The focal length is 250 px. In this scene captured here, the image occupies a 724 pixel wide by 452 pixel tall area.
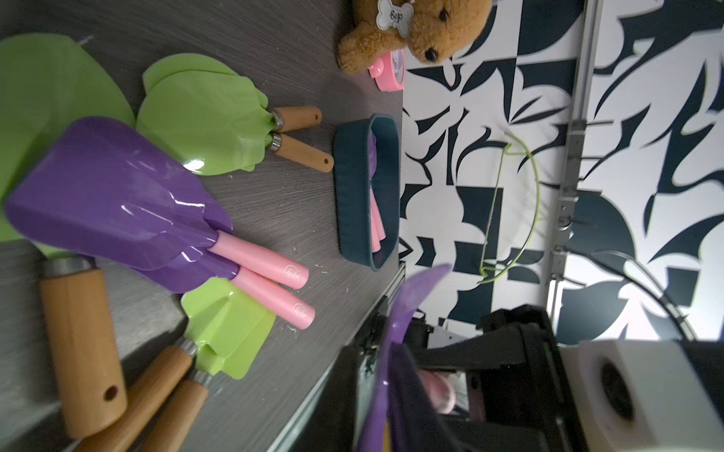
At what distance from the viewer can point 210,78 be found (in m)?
0.190

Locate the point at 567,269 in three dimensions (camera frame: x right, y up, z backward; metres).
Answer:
(0.549, -0.136, -0.697)

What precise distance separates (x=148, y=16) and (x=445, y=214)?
29.84 inches

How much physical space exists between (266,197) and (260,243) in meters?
0.047

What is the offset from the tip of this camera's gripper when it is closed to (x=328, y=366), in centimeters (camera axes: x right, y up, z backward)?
(-6.7, -18.7, -33.4)

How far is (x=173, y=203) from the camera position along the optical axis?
6.57 inches

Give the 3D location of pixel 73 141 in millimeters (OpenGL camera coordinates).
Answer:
(-138, 33, -118)

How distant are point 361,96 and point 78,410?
47.2 cm

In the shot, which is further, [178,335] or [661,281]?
[661,281]

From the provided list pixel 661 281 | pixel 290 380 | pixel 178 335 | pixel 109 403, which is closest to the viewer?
pixel 109 403

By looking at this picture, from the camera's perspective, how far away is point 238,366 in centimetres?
23.1

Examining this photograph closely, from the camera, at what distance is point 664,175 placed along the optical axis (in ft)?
1.933

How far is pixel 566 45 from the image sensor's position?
2.058 ft

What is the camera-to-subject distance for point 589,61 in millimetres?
601

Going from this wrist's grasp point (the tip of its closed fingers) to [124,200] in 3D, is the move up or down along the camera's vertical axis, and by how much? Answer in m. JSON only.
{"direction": "up", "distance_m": 0.059}

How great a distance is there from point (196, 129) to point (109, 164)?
0.064m

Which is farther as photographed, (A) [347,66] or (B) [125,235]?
(A) [347,66]

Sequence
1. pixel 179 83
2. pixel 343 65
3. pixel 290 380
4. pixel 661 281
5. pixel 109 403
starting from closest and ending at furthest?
pixel 109 403 < pixel 179 83 < pixel 290 380 < pixel 343 65 < pixel 661 281

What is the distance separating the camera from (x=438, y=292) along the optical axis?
851 mm

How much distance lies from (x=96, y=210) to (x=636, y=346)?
0.787ft

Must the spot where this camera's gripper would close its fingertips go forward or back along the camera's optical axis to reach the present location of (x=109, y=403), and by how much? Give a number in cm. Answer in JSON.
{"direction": "forward", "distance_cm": 4.0}

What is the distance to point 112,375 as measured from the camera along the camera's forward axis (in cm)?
13.7

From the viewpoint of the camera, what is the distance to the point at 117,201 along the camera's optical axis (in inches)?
5.38

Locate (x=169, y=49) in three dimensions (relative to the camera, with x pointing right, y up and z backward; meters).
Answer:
(-0.139, 0.109, -0.175)

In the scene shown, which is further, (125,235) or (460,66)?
(460,66)

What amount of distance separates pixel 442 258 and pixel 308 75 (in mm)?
668

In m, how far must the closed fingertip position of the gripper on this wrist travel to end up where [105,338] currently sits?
0.146
